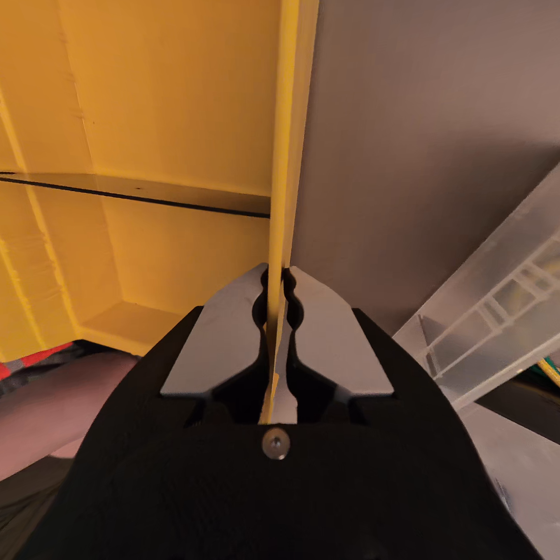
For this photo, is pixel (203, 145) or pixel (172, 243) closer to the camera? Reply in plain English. Between pixel (203, 145) and pixel (172, 243), the lens is nearest to pixel (203, 145).
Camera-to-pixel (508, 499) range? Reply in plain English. The photo places pixel (508, 499) at a depth of 24.8 cm.
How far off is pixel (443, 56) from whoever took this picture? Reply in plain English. Pixel (443, 56) sits 13.0 cm from the camera.
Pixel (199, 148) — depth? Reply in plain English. Judging by eye, pixel (199, 148) is 17.4 cm from the camera.
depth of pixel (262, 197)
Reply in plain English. Relative to the camera, pixel (262, 197) sits at a depth of 17.4 cm.
